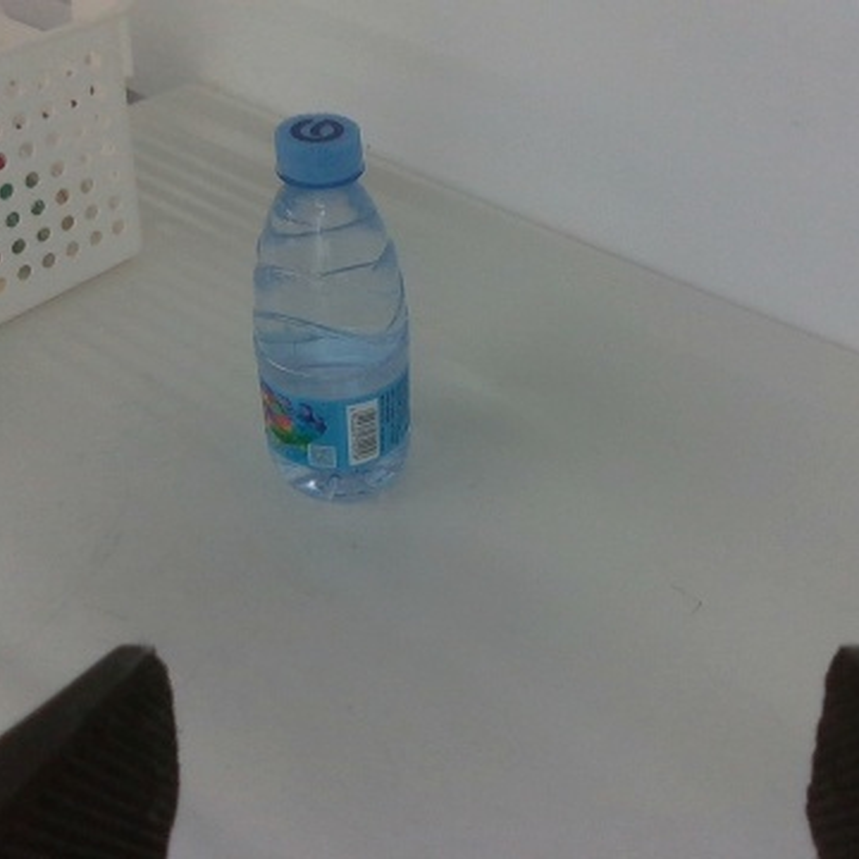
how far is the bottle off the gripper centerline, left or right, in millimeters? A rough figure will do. 51 millimetres to the left.
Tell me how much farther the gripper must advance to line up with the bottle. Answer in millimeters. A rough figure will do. 303 millimetres.
